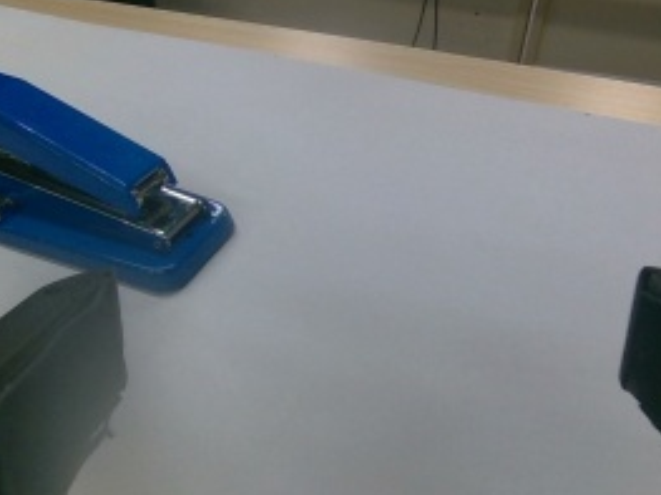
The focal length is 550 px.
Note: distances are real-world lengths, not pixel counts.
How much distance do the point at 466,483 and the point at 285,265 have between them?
0.342ft

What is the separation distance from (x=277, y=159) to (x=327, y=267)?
8.2 cm

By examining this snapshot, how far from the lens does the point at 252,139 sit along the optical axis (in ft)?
0.950

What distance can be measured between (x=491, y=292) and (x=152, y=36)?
0.323 meters

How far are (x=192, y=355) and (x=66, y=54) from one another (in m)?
0.295

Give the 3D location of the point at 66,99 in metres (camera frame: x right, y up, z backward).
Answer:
(-0.160, 0.090, -0.328)

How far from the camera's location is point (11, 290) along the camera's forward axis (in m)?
0.208

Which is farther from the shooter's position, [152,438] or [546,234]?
[546,234]

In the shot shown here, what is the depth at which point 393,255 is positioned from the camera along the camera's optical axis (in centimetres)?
22.0

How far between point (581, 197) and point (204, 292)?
0.559 ft

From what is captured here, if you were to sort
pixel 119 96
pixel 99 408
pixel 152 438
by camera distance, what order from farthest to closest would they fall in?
pixel 119 96
pixel 152 438
pixel 99 408

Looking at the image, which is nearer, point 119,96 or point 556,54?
point 119,96

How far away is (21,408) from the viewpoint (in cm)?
6.2

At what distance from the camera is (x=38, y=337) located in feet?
0.225

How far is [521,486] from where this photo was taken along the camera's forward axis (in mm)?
149

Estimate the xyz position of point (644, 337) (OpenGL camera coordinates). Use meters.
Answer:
(0.050, -0.014, -0.087)

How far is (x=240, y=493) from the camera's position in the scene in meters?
0.149

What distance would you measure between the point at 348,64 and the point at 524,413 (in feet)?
1.026

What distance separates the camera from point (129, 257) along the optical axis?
205 millimetres

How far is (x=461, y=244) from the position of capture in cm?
22.5

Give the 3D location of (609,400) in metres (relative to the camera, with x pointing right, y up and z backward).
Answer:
(0.086, -0.047, -0.169)

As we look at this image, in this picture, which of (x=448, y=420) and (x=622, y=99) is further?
(x=622, y=99)

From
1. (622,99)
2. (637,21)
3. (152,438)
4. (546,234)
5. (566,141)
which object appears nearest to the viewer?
(152,438)
